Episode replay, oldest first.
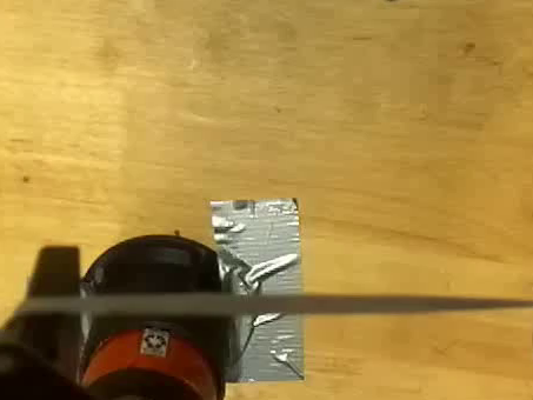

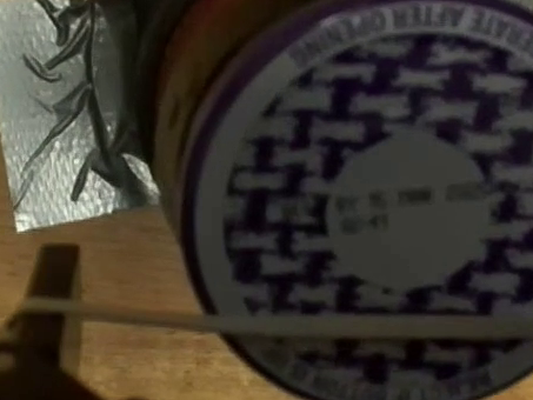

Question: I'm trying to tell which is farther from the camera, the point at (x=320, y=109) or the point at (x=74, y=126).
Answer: The point at (x=74, y=126).

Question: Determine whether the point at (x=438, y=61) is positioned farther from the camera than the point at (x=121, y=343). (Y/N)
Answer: N.

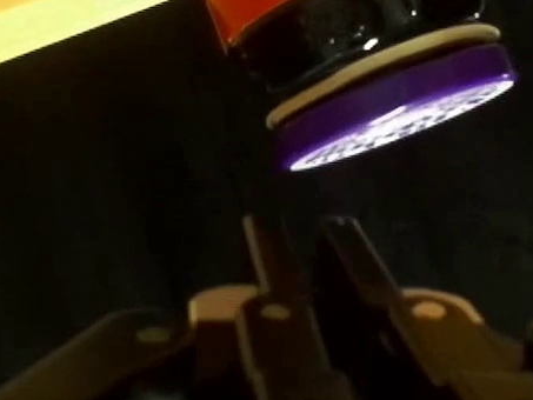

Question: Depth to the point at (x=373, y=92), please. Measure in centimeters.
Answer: 21.5 cm.

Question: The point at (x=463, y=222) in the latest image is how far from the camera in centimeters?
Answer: 85.9 cm.

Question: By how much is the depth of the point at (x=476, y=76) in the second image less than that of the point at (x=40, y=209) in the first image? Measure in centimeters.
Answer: 37.3 cm.

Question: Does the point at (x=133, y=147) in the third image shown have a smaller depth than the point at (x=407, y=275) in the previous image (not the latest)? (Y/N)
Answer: N.

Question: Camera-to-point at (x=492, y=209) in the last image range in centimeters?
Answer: 86.0 cm.

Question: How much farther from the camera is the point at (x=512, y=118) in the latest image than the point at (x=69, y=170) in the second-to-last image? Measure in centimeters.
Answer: 62.0 cm.

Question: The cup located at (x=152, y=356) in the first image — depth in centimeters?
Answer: 43.0 cm.

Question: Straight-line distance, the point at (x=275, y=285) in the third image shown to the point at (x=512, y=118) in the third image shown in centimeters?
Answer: 77.3 cm.

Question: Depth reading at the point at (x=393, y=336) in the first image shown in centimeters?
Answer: 54.0 cm.

